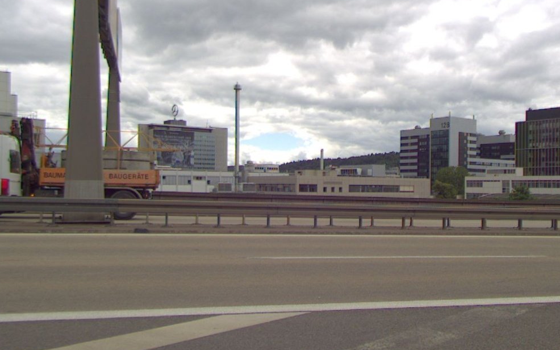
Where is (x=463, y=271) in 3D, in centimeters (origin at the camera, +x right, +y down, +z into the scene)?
(297, 150, 891)

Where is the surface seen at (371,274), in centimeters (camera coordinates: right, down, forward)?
(139, 145, 840)

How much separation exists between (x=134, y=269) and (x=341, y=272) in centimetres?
308

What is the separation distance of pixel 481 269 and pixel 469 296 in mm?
2255

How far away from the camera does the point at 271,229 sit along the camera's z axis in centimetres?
1414

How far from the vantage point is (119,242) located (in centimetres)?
1113

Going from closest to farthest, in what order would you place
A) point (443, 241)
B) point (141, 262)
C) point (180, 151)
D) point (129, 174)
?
1. point (141, 262)
2. point (443, 241)
3. point (129, 174)
4. point (180, 151)

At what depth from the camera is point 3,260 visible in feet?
29.0

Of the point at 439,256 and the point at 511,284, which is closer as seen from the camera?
the point at 511,284

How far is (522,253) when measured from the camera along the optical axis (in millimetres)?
11052

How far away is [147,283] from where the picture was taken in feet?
24.2

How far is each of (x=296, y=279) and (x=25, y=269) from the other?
3919 millimetres

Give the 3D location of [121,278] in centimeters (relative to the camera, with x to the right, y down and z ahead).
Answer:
(-215, 135, 769)

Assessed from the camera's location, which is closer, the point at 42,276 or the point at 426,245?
the point at 42,276

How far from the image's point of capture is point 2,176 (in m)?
16.3

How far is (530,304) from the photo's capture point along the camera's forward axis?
6679 mm

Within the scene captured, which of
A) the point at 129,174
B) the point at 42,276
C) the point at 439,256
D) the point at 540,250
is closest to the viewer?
the point at 42,276

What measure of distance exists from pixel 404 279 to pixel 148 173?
14860mm

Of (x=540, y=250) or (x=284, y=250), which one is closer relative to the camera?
(x=284, y=250)

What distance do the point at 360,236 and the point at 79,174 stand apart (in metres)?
7.31

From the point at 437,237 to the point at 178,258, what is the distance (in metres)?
6.92

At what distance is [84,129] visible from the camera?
14581 millimetres

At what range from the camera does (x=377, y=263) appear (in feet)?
30.5
